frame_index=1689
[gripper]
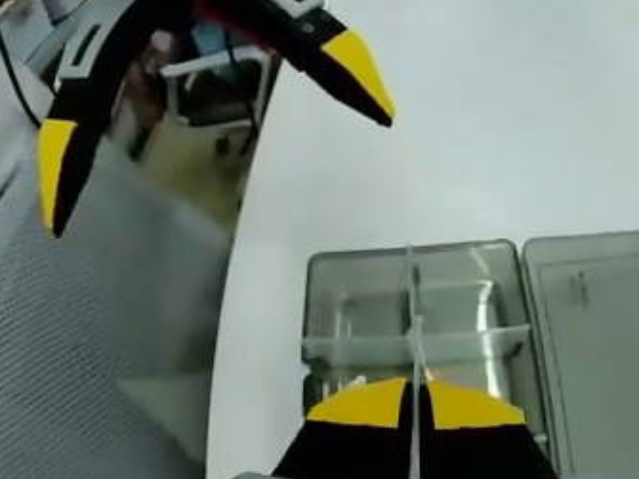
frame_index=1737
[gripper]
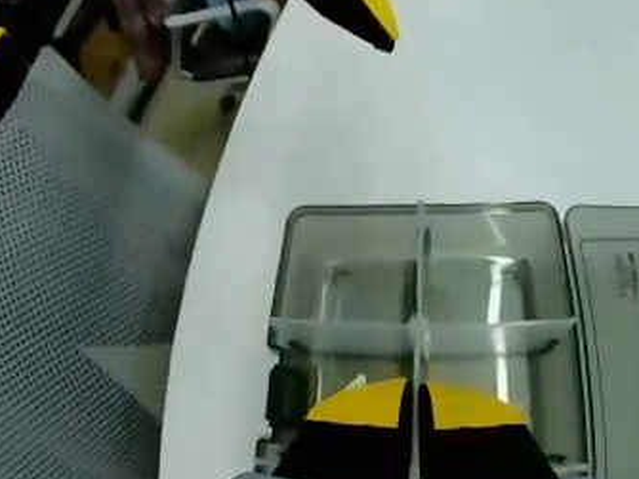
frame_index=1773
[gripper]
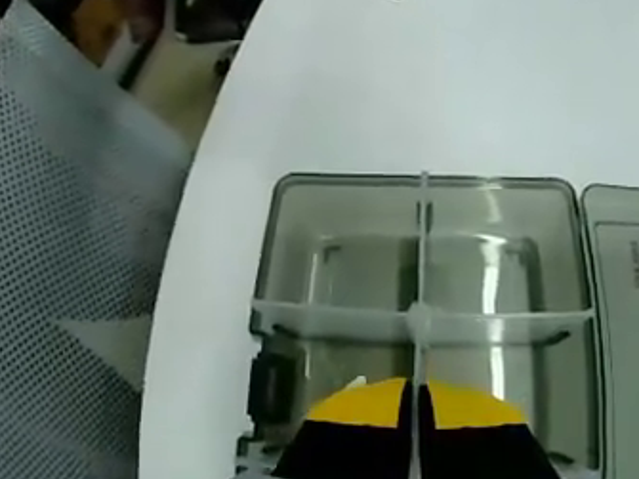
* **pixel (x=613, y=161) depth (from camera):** 17 cm
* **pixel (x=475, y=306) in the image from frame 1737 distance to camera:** 18 cm
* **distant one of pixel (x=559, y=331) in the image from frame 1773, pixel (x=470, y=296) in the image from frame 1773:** pixel (x=470, y=296) in the image from frame 1773
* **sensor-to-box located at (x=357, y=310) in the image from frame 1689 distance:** 25 cm
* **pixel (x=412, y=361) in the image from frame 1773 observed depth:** 16 cm
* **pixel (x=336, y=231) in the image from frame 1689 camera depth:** 29 cm
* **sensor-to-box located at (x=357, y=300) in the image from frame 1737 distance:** 20 cm
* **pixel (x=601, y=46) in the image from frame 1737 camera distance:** 24 cm
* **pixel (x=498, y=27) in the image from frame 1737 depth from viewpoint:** 28 cm
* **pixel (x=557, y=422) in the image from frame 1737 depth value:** 13 cm
